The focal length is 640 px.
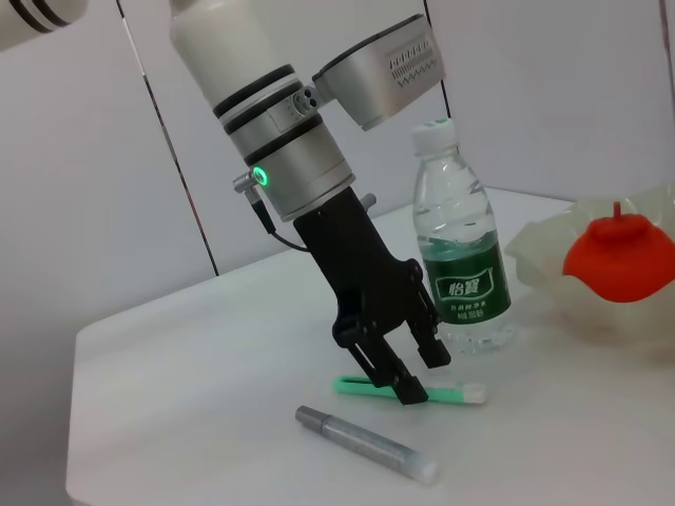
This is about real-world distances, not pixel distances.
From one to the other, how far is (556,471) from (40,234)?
0.693 m

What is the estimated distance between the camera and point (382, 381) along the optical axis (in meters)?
0.418

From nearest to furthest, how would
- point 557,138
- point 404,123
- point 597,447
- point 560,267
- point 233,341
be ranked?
point 597,447
point 560,267
point 233,341
point 557,138
point 404,123

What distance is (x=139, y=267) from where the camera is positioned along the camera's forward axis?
0.868 meters

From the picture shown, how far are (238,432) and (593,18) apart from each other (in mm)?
537

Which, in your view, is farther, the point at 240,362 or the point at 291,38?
the point at 291,38

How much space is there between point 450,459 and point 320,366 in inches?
7.33

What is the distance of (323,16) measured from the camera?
35.09 inches

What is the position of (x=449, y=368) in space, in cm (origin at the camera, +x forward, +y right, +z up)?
(49.0, 8.1, -8.7)

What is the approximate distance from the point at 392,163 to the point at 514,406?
603 mm

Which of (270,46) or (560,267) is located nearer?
(270,46)

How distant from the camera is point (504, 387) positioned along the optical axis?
44.7 centimetres

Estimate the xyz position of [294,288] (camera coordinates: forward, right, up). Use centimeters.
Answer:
(76.2, -5.9, -4.0)

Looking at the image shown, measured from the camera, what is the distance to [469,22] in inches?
33.85

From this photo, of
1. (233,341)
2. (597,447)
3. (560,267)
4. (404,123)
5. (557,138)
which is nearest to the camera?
(597,447)

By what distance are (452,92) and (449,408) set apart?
2.072 feet

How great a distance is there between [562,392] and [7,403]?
71.9cm

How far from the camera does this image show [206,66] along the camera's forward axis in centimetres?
36.5

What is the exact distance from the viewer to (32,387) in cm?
84.4

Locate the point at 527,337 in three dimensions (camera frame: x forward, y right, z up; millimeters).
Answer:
(502, 144, -65)

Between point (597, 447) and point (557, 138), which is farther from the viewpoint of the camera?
point (557, 138)

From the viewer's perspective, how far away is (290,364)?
57.1cm

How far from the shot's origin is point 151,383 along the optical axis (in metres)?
0.612
